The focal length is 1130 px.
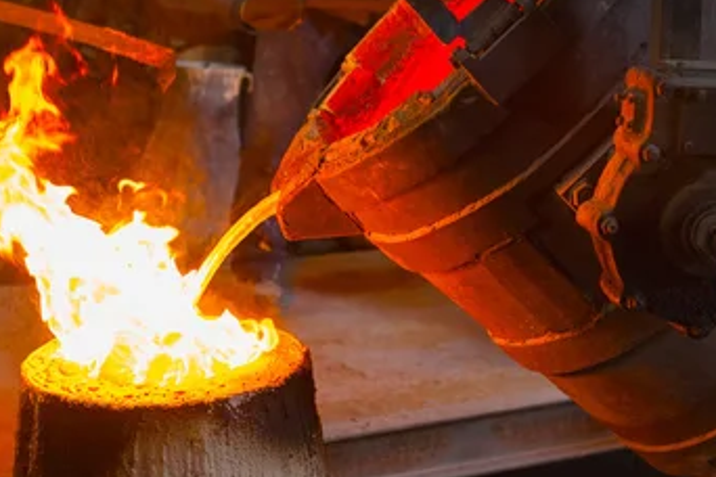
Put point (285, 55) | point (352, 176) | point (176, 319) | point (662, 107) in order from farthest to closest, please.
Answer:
point (285, 55) → point (176, 319) → point (352, 176) → point (662, 107)

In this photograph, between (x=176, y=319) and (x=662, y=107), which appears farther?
(x=176, y=319)

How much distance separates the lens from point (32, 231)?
2.93 metres

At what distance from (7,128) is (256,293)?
4.77 ft

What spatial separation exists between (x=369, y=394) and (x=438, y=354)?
486 mm

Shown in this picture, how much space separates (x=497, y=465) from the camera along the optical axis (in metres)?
3.59

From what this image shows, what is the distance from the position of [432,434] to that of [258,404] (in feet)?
4.48

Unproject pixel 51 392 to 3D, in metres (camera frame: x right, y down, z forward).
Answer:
(-0.59, 0.30, 2.23)

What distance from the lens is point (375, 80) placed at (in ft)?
9.42

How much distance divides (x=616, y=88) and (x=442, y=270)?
519 mm

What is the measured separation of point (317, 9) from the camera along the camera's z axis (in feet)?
15.3

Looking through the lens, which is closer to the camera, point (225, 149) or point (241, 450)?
point (241, 450)

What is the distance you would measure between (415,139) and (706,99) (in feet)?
1.75

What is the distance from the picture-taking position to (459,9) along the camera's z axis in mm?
2713

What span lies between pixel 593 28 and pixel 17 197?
1.74 meters

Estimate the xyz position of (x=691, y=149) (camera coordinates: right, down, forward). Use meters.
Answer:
(0.55, -0.15, 1.85)

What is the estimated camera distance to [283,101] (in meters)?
4.70

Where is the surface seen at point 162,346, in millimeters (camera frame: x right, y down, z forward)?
(-432, 237, 2526)

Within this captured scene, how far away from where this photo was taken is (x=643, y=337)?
222 centimetres

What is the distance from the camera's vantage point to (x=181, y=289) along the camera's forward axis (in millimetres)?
2793

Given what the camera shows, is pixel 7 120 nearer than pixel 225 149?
Yes

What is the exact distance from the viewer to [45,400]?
2228mm

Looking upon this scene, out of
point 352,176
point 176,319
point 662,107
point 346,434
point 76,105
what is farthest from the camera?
point 76,105
